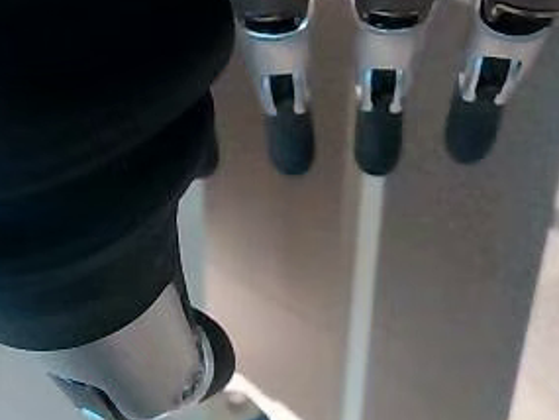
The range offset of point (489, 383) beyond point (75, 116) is 26.2 inches.
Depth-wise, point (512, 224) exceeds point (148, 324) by 20.3 inches.
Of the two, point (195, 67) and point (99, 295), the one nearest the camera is point (195, 67).
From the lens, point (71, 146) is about 2.9 inches away.
